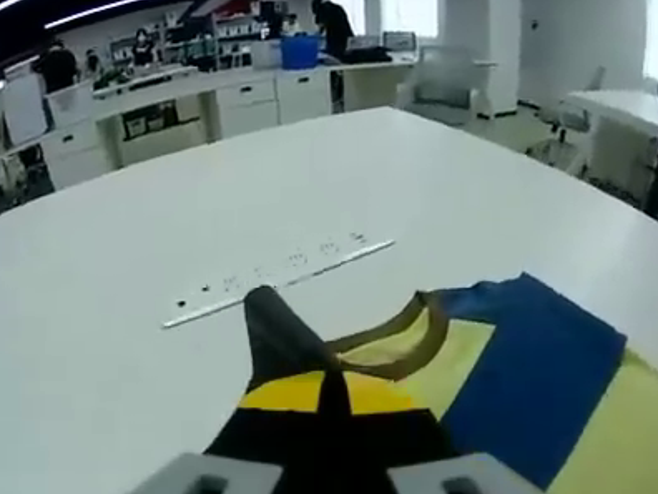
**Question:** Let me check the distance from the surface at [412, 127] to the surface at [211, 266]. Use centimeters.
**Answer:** about 65.1 cm

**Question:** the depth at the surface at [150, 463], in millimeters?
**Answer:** about 211 mm

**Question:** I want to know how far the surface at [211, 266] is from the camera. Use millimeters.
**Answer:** about 417 mm

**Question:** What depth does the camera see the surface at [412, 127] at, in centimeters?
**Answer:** about 84.6 cm

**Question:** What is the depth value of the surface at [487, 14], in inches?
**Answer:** about 120.6 in

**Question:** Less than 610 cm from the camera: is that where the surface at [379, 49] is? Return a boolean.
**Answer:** true

